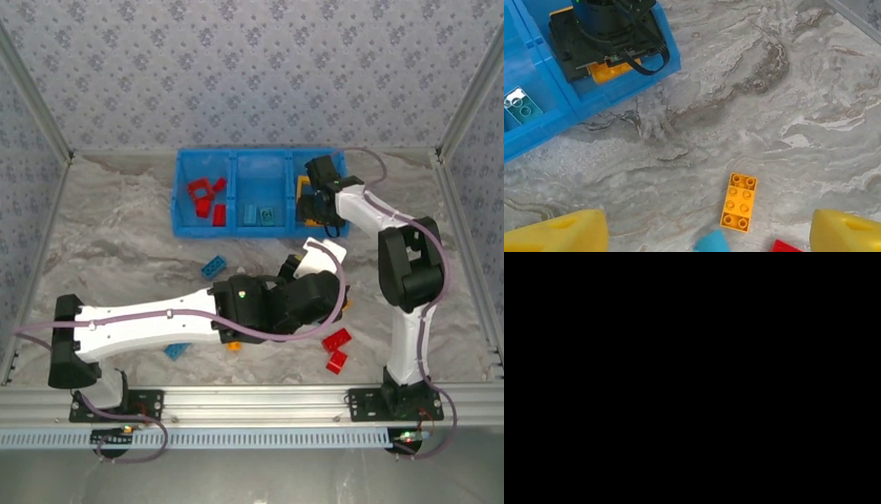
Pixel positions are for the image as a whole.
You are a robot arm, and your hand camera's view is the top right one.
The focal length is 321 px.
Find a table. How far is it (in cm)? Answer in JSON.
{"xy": [806, 74], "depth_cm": 47.9}
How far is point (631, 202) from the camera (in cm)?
38.1
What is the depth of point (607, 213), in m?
0.37
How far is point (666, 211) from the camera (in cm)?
37.5
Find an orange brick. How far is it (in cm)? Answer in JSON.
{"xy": [740, 201], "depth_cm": 36.1}
